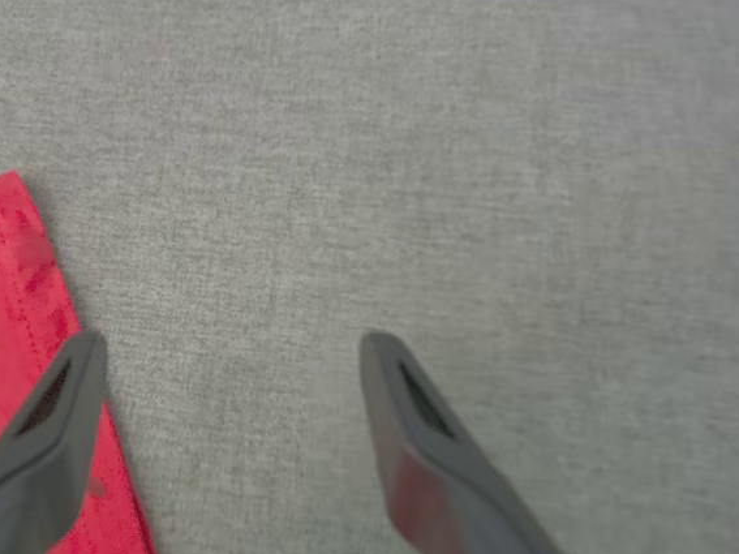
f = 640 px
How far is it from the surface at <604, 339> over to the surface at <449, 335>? About 3.6 centimetres.
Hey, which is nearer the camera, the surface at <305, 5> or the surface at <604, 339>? The surface at <604, 339>.
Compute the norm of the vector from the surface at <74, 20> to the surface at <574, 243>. About 16.0 centimetres.
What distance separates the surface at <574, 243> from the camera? About 17.6 centimetres.
